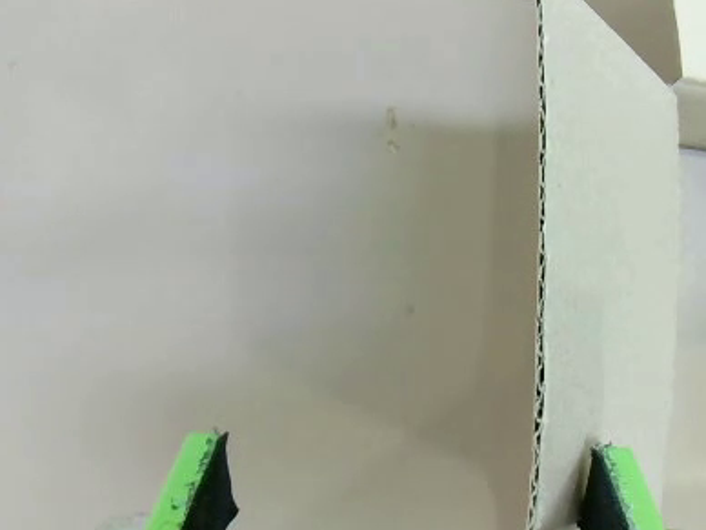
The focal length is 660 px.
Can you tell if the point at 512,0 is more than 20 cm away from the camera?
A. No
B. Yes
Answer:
B
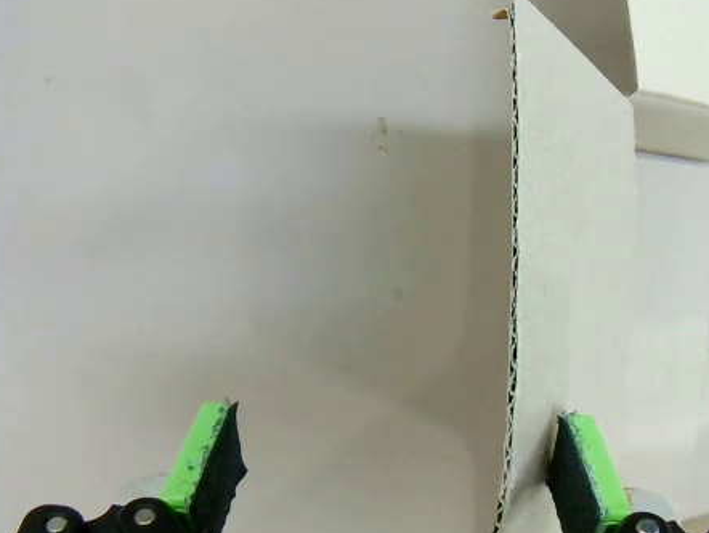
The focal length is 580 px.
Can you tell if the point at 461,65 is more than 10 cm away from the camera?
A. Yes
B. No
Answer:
A
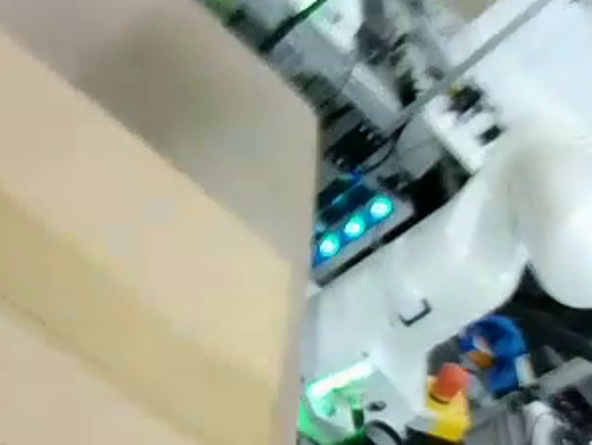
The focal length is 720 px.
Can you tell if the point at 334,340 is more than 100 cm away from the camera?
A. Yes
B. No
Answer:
B
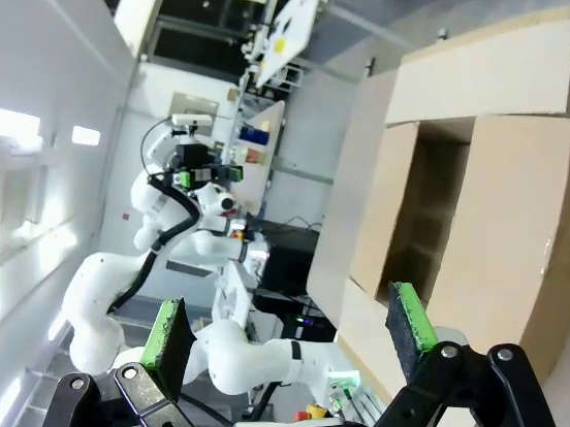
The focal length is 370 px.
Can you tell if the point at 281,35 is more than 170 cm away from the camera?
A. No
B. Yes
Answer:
B
